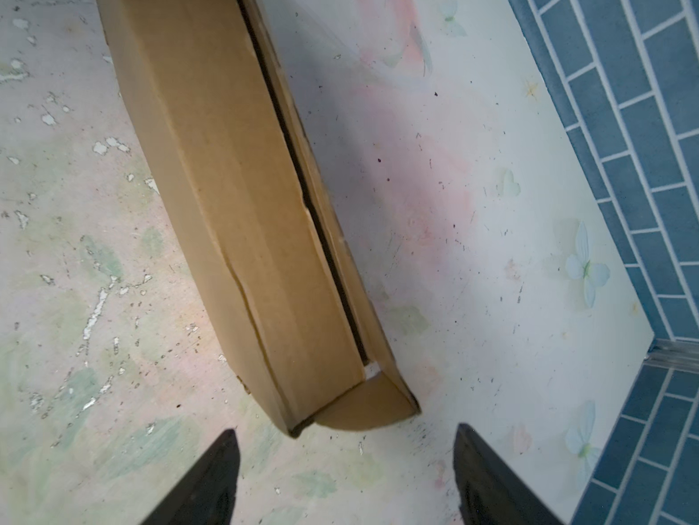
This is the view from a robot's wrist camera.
<question>How close are the fingertips to the box at [268, 265], distance-wise (cm)?</question>
<answer>6.2 centimeters.</answer>
